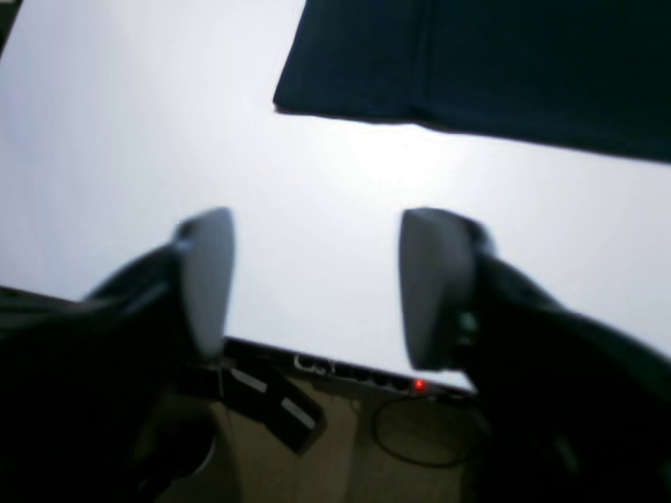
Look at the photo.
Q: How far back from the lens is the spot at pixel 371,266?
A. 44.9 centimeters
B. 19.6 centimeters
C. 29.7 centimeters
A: B.
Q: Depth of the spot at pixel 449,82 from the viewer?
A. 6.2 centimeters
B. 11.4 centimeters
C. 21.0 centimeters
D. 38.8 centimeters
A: C.
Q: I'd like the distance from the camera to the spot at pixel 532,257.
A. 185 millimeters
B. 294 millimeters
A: A.
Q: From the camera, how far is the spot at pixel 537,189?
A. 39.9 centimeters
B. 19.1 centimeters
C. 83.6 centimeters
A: B.
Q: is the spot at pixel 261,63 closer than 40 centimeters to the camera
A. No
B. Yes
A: B.
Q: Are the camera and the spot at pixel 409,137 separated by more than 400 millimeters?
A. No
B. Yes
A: A.
